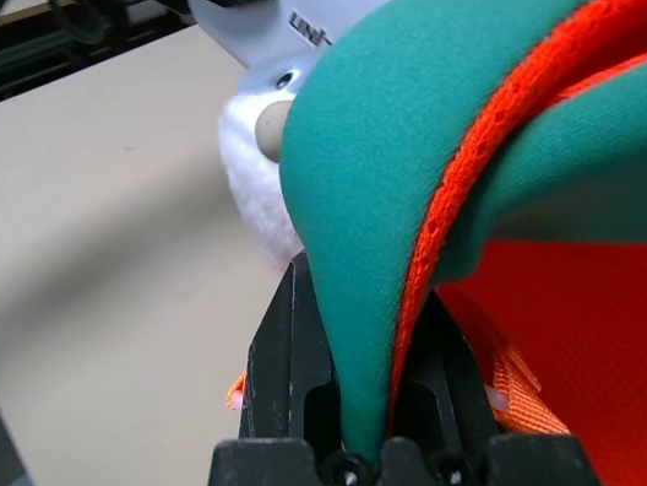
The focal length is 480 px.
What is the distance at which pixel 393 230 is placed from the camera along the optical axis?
0.229ft

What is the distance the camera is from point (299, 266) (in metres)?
0.101

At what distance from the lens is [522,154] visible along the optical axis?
6.7 centimetres

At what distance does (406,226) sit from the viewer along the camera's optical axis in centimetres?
6.9

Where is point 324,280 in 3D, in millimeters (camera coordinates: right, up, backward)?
(0, -6, -81)

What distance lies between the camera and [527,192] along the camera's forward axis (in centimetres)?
6.9

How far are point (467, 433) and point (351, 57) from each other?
0.059m

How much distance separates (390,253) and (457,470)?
0.031m

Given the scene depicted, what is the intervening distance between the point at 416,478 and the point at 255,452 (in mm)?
21

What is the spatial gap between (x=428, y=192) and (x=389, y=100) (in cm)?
1.4

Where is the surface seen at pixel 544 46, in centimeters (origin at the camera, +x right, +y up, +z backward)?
(2.9, 2.6, -6.2)

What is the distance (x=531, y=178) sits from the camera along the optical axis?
0.068 meters

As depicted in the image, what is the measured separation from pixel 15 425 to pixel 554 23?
1.062 ft

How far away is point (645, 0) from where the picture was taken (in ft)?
0.207

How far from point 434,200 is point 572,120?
21mm

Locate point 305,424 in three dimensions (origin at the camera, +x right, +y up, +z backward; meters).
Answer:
(-0.003, -0.027, -0.073)

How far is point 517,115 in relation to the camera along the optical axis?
6.5 centimetres

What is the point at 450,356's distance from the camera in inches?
3.23
